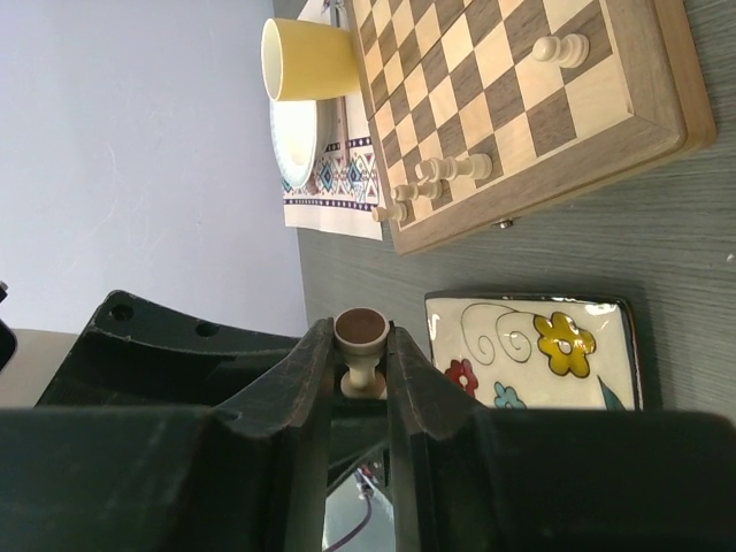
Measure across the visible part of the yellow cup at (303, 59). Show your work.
Actual span ≈ 10.7 cm
Opposite edges: (261, 59), (355, 59)
Apparent span = 355 − 261 = 94 px
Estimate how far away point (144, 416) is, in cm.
3.4
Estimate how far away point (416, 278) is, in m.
0.474
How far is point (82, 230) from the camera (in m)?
0.754
